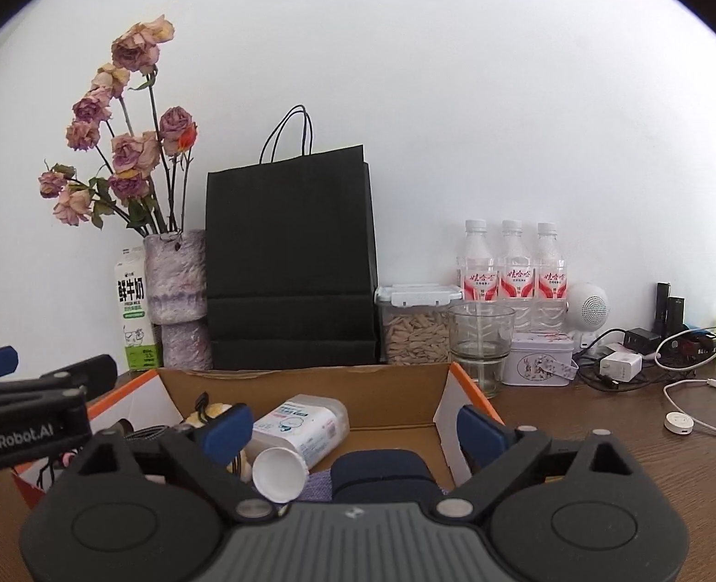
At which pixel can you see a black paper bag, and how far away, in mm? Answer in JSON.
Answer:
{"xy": [291, 266], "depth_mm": 467}

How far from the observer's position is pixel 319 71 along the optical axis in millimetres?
535

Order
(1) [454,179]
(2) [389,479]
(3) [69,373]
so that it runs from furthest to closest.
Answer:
(1) [454,179]
(2) [389,479]
(3) [69,373]

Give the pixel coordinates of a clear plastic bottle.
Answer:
(305, 427)

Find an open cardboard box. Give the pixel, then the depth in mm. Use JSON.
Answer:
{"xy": [392, 395], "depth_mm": 326}

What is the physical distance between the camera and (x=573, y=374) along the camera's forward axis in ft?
1.28

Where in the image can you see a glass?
[482,345]

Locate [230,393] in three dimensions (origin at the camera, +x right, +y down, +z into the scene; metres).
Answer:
(-0.136, 0.106, 0.332)

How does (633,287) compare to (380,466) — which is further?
(633,287)

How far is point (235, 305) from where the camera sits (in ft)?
1.59

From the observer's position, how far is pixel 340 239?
44.9 centimetres

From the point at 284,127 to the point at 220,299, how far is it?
1.041 feet

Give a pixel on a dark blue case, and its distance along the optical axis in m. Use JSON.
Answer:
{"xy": [383, 473], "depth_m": 0.198}

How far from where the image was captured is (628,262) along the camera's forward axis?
49.3 cm

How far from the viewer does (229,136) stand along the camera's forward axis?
57.1 cm

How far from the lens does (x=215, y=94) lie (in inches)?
22.23

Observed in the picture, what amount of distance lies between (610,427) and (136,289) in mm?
741

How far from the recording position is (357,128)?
0.54 meters

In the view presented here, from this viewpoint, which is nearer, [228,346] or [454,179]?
[228,346]

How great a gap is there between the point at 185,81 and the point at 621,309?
99.3 cm

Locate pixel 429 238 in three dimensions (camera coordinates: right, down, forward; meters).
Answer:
(0.116, -0.087, 0.546)

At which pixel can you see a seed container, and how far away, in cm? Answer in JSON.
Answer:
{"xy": [415, 326], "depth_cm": 45.3}

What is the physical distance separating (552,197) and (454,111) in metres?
0.22
